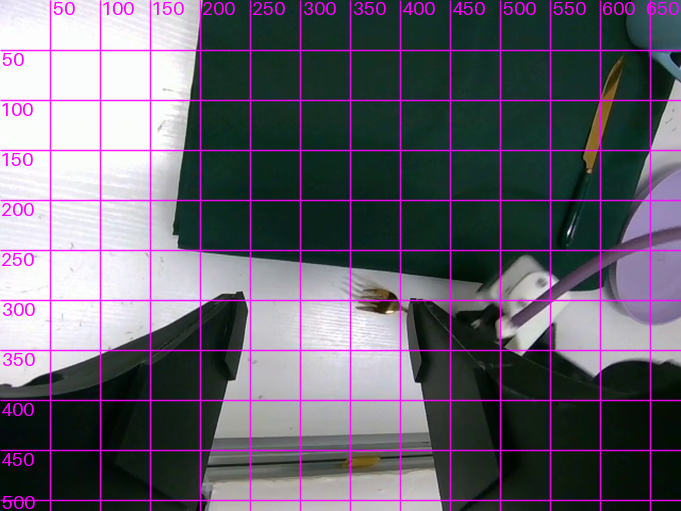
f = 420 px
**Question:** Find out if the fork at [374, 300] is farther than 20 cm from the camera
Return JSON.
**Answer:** {"estimate": true}

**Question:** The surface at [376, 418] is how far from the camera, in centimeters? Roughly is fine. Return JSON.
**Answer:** {"estimate_cm": 45}

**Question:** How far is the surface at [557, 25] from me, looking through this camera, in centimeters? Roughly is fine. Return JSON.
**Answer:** {"estimate_cm": 38}

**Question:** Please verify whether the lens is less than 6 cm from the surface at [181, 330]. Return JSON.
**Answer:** {"estimate": false}

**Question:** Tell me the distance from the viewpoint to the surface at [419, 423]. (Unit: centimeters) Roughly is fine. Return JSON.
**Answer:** {"estimate_cm": 47}

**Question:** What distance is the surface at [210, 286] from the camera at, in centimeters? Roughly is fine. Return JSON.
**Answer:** {"estimate_cm": 35}

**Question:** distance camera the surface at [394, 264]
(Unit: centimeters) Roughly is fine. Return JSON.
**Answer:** {"estimate_cm": 39}

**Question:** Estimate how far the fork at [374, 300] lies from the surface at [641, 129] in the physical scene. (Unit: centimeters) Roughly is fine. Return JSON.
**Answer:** {"estimate_cm": 34}

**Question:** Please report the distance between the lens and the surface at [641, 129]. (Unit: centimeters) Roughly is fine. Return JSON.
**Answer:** {"estimate_cm": 43}

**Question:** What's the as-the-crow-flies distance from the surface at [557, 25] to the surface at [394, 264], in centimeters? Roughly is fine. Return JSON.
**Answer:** {"estimate_cm": 26}

